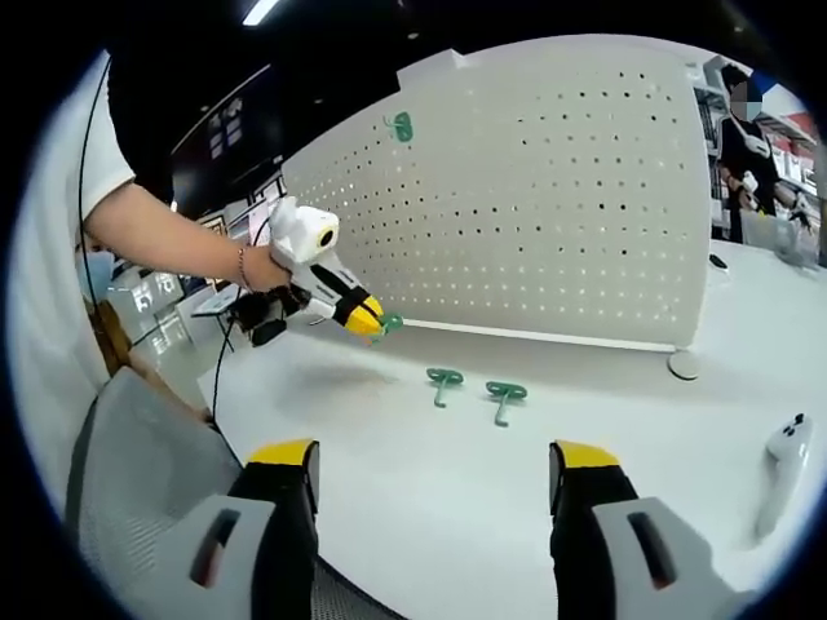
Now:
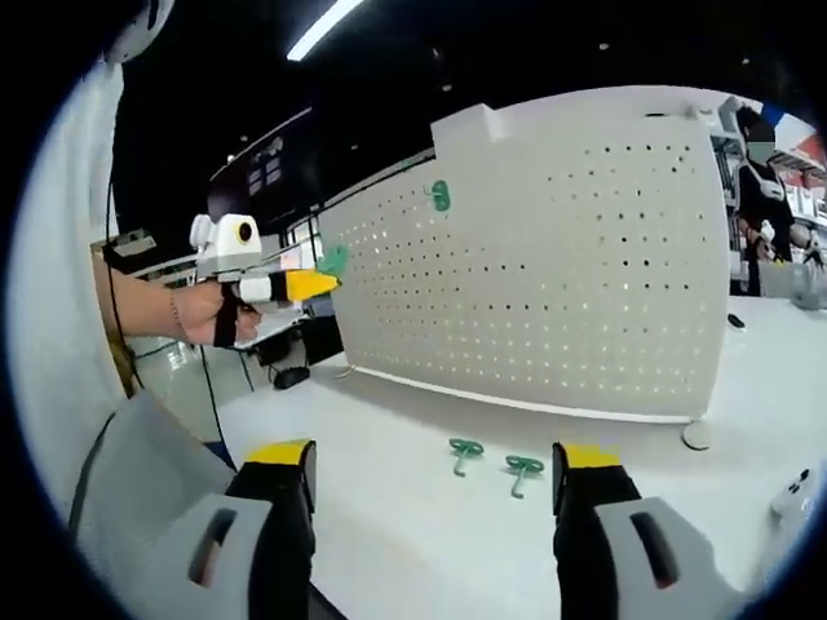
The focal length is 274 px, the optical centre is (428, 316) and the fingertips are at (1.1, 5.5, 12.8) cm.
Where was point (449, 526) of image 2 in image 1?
[433, 462]
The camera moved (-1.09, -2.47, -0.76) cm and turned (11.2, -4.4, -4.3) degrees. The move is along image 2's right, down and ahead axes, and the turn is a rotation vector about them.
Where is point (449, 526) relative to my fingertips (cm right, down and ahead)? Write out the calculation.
Match in image 1: (433, 462)
Lens distortion: too large to triangulate
Depth ≈ 20.1 cm
Right of the camera ≈ 1.9 cm
Down from the camera ≈ 19.7 cm
From the fingertips = (right, down, depth) - fingertips = (1.9, 19.7, 20.1) - (1.1, 5.5, 12.8) = (0.8, 14.2, 7.3) cm
Is that point where the fingertips would close? no
